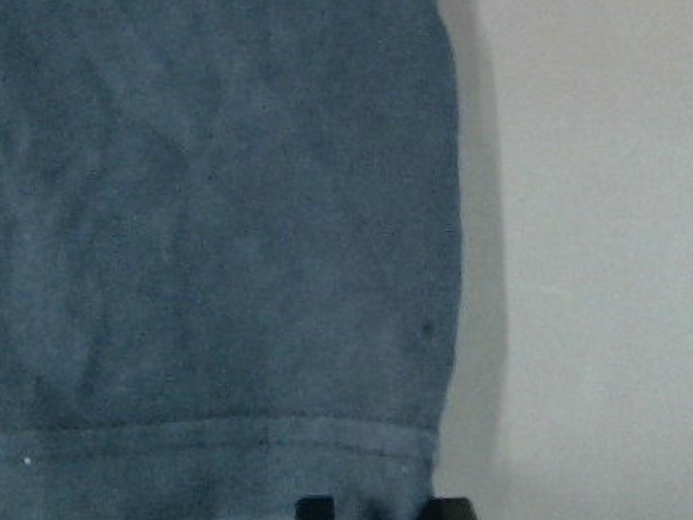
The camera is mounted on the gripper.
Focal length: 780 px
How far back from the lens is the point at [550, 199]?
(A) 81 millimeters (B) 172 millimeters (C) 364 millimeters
(B) 172 millimeters
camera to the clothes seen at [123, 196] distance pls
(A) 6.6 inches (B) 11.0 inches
(A) 6.6 inches
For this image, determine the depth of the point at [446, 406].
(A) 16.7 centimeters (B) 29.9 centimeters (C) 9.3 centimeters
(A) 16.7 centimeters
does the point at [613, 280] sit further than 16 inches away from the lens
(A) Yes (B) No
(B) No
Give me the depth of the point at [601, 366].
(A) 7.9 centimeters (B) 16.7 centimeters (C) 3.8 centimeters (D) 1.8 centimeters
(B) 16.7 centimeters
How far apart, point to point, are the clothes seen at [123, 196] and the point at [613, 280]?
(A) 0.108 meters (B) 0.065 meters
(A) 0.108 meters
